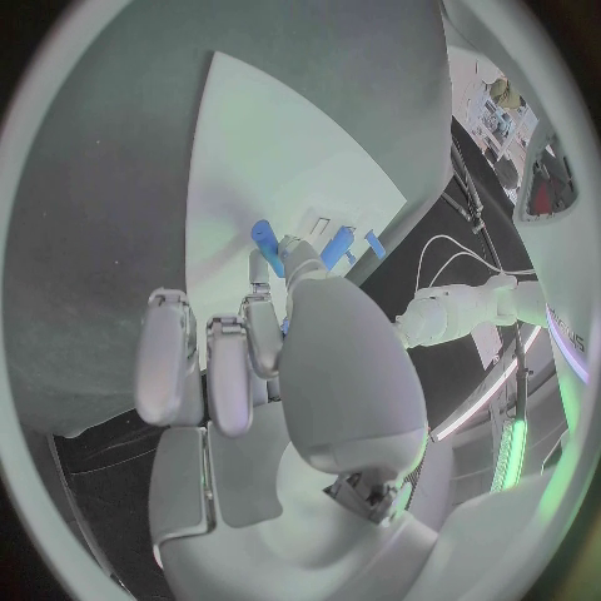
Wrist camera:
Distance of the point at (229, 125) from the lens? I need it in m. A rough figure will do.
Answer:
0.07
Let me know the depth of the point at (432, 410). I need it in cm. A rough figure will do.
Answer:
82
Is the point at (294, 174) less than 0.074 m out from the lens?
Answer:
no
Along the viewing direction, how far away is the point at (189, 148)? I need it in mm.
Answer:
64
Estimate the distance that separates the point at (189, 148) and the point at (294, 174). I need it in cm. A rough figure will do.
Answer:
7
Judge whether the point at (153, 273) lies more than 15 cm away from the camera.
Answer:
no
